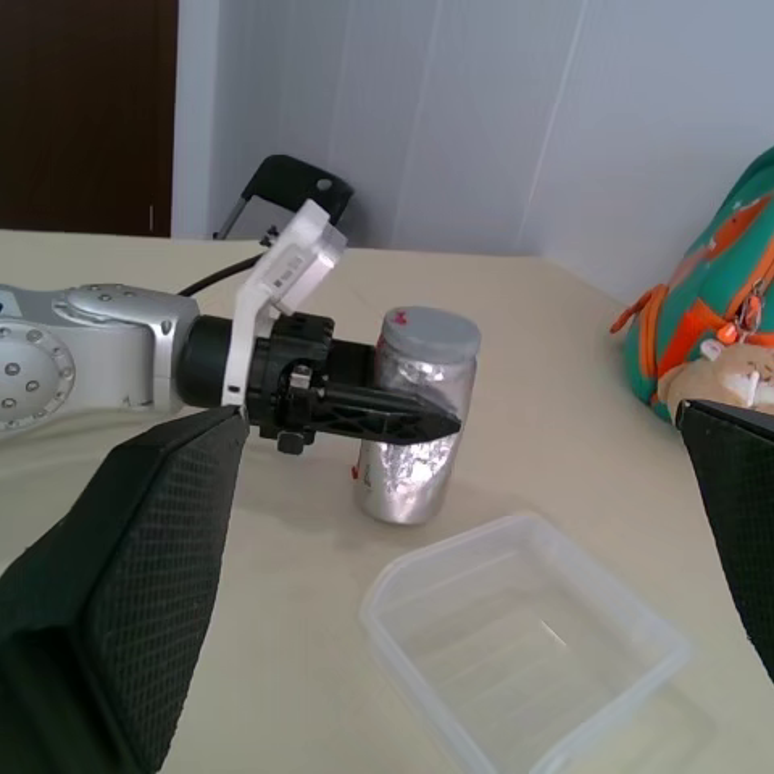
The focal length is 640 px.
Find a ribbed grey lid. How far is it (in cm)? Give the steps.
Position in the image: (428, 334)
Edges: (382, 334), (479, 334)
Span in the image = 479 - 382 = 97 px
Actual span: about 5.1 cm
Depth = focal length * actual span / span in the image = 640 * 5.1 / 97 = 33.6 cm
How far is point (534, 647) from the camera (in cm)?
29.6
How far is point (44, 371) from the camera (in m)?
0.269
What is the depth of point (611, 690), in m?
0.282
